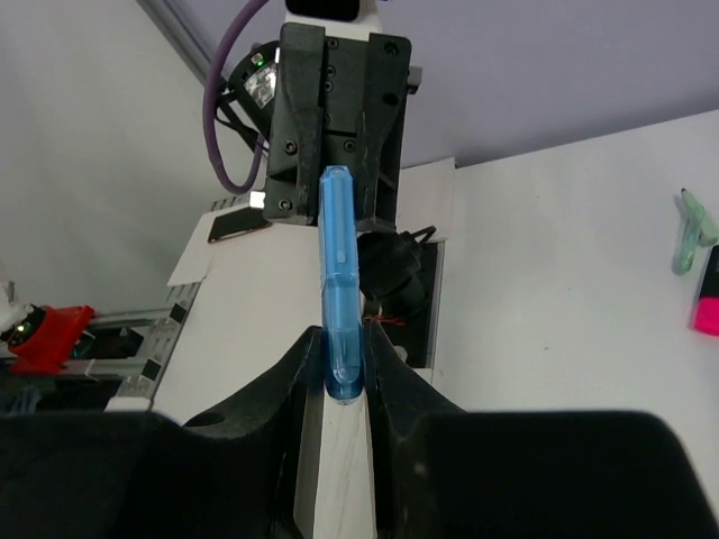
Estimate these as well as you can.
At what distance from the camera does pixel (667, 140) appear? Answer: 58.3 cm
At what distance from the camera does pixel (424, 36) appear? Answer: 59.9 cm
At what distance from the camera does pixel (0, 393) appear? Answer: 103.7 cm
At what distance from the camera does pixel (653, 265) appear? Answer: 49.5 cm
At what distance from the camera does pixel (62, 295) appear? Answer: 161.8 cm
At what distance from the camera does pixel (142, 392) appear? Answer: 76.6 cm
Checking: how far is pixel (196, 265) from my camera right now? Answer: 93.1 cm
